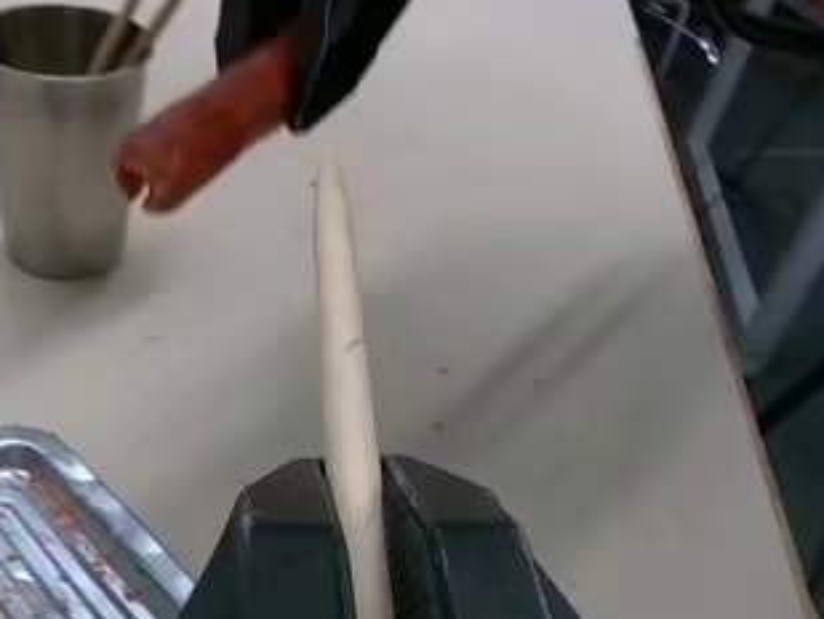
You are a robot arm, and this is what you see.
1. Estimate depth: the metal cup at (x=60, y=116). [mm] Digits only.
354
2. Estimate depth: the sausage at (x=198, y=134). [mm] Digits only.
199
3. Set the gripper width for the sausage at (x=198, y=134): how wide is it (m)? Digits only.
0.015
